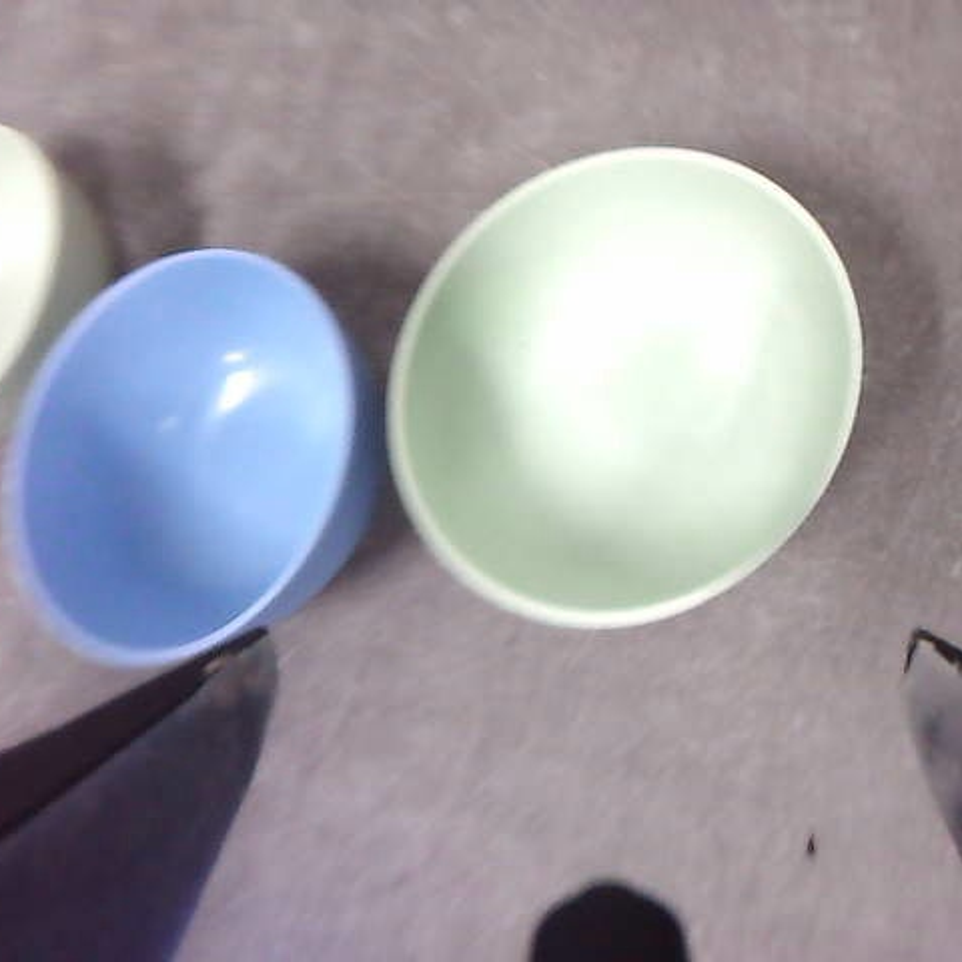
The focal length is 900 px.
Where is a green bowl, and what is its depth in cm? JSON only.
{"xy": [626, 385], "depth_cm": 30.6}
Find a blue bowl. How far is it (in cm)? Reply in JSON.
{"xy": [199, 455], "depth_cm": 35.2}
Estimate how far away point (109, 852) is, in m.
0.090
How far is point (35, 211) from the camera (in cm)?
38.5
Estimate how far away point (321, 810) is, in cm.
31.3
